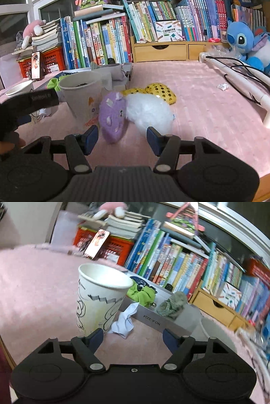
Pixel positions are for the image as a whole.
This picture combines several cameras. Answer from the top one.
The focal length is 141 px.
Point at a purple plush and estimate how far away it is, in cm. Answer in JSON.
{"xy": [112, 117], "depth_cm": 17.8}
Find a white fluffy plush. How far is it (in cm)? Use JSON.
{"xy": [149, 113], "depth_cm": 19.2}
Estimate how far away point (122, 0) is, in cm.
55.6
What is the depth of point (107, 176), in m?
0.05
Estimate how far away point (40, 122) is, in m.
0.27
